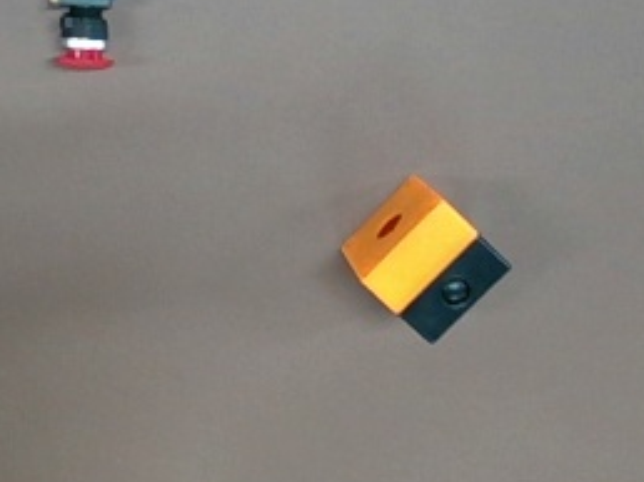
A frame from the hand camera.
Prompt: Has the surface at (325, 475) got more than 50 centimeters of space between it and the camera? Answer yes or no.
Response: Yes.

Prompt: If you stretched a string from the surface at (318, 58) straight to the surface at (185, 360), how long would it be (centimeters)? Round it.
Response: Best guess: 23 centimeters.

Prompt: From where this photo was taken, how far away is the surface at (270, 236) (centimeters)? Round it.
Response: It's about 67 centimeters away.

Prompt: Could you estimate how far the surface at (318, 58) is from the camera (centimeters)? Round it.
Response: Depth: 64 centimeters.

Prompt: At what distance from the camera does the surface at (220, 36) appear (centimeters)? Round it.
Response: Approximately 62 centimeters.

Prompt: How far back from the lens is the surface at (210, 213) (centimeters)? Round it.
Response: Estimated at 66 centimeters.

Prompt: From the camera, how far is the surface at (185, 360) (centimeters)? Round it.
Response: Close to 68 centimeters.

